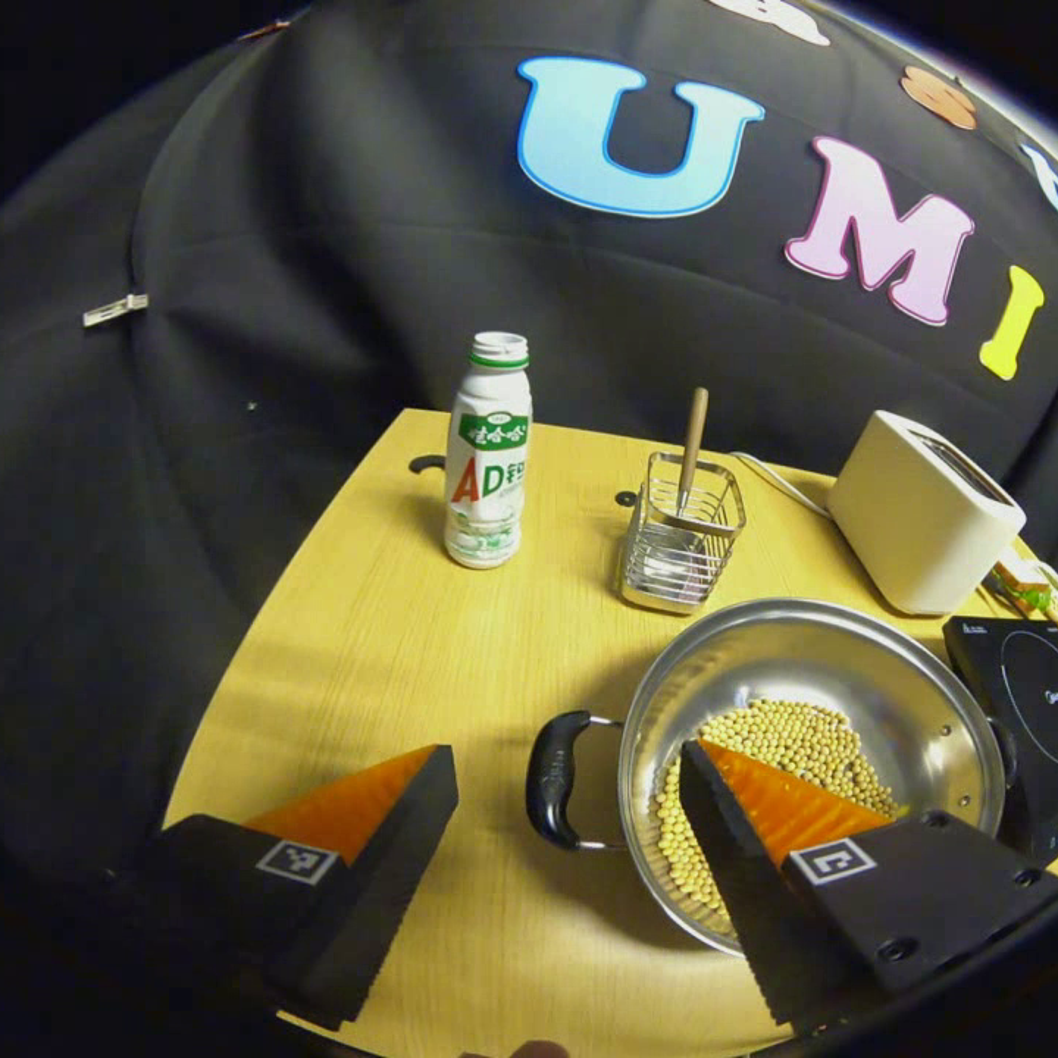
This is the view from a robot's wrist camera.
**Does the small white bottle measure less than 2 cm from side to side? (Y/N)**
N

**what depth is the small white bottle at**
30.0 cm

**What's the distance from my viewpoint to the pot?**
28.3 cm

